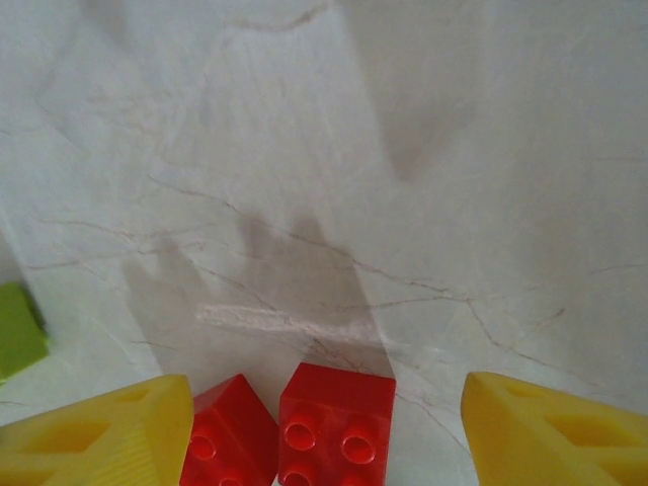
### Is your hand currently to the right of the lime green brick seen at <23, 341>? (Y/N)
Y

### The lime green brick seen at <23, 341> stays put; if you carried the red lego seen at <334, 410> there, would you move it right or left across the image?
left

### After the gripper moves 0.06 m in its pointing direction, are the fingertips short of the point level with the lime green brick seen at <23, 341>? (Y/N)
N

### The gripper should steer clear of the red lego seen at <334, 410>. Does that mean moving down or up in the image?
up

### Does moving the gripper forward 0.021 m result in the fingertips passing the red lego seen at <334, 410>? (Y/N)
Y

